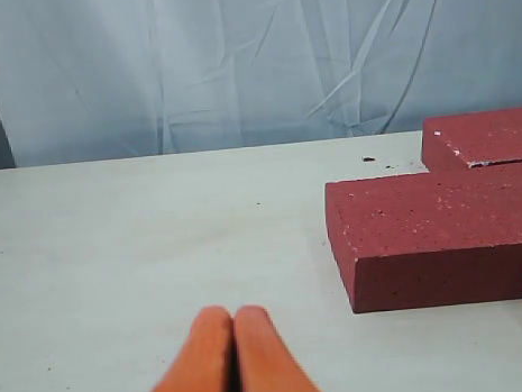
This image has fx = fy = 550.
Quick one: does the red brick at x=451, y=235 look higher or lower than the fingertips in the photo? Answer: higher
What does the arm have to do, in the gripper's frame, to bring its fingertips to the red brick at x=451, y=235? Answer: right by 160 mm, down by 90 mm, forward by 265 mm
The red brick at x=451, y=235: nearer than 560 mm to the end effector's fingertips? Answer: yes
